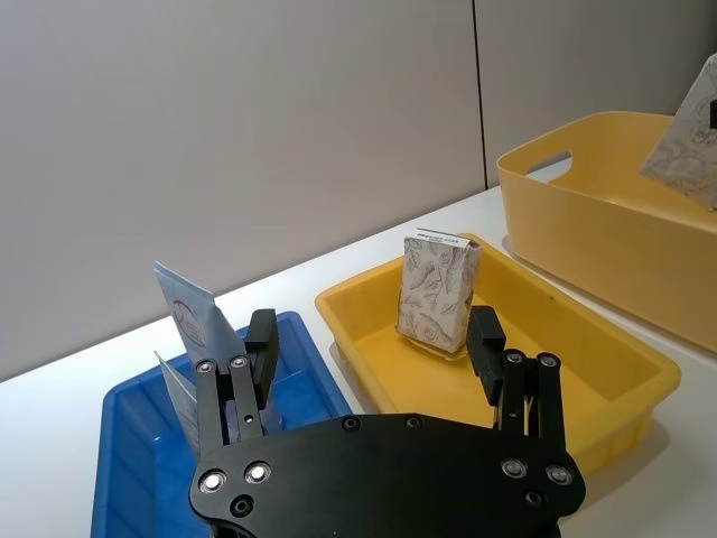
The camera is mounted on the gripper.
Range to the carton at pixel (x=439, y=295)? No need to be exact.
~40 cm

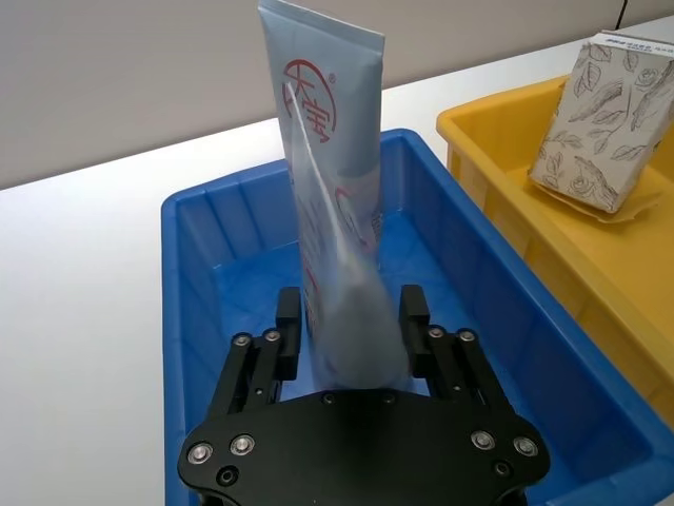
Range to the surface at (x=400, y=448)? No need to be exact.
~10 cm

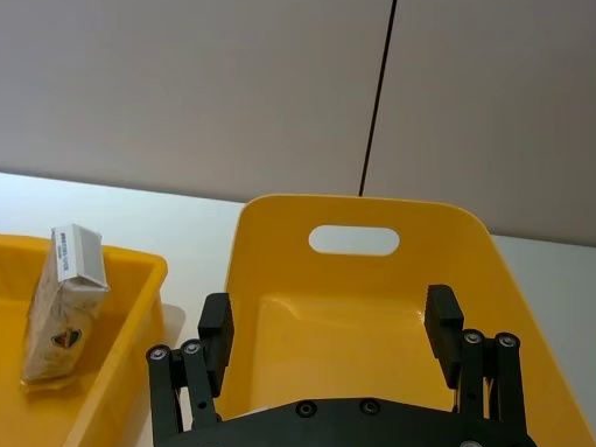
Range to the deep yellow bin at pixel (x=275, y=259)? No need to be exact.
~42 cm

